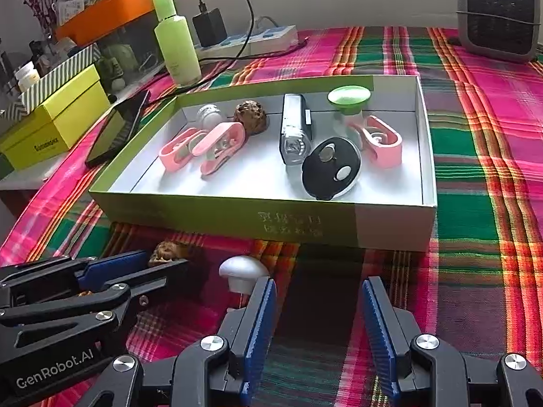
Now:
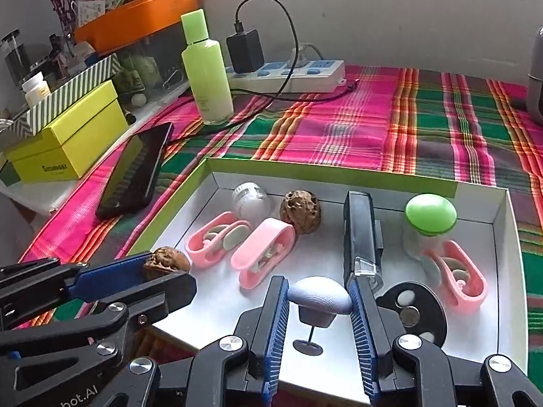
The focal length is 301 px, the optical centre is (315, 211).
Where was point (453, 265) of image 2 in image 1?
[372, 130]
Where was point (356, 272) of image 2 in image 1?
[285, 135]
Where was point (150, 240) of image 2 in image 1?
[128, 159]
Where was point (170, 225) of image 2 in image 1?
[146, 147]
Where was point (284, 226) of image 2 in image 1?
[234, 123]
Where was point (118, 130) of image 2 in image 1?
[101, 109]
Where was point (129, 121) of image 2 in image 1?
[111, 100]
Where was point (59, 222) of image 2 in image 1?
[52, 183]
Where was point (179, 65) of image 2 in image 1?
[153, 46]
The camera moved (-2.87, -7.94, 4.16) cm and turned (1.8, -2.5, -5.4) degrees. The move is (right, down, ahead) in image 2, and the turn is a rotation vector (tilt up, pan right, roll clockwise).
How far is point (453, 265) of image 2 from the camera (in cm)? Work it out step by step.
In image 1: (372, 130)
Lens distortion: too large to triangulate
Estimated depth ≈ 16.5 cm
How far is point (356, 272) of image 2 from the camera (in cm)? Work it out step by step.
In image 1: (285, 135)
Lens distortion: small
With the camera's turn undone = (285, 135) rotated by (-1.8, 2.5, 5.4) degrees = (305, 143)
Shift in y = 143 − 272 = -129 px
Pixels from centre = 143 − 211 = -68 px
Depth = (focal length × move down − pixels from centre × move ahead) ÷ shift = (301 × (-7.94) − (-68) × 4.16) ÷ (-129) = (-2389.94 − (-282.88)) ÷ (-129) = -2107.06 ÷ (-129) = 16.3 cm
